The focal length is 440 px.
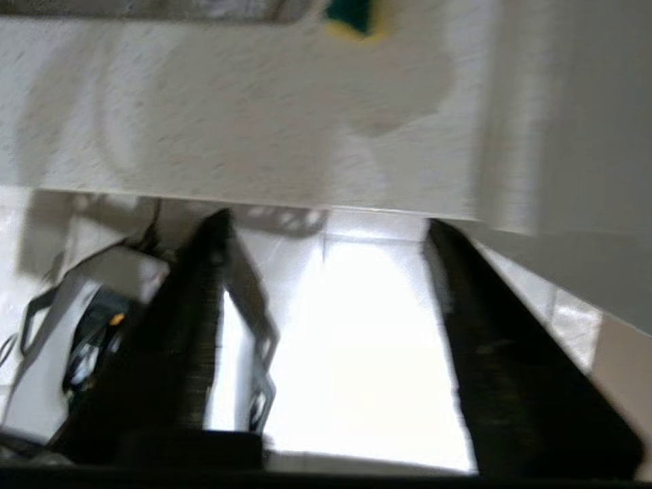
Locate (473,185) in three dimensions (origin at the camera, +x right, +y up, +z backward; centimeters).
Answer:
(8.3, 3.3, -25.6)

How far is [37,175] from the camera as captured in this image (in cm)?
25.9

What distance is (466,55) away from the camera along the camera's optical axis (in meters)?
0.247

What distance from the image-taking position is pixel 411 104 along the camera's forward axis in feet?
0.822

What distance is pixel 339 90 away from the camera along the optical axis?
250 millimetres

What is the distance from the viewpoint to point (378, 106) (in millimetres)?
251

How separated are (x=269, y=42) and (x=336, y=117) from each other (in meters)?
0.057

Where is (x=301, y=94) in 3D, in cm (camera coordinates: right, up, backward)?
(-1.5, 8.7, -25.1)

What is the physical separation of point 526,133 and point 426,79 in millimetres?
62

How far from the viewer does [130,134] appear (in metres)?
0.255

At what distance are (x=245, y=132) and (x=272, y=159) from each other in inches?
0.88

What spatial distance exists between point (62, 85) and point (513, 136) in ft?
0.869

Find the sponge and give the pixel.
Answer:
[352, 13]

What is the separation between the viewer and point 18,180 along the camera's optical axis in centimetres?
25.9

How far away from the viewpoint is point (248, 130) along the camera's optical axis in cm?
25.4
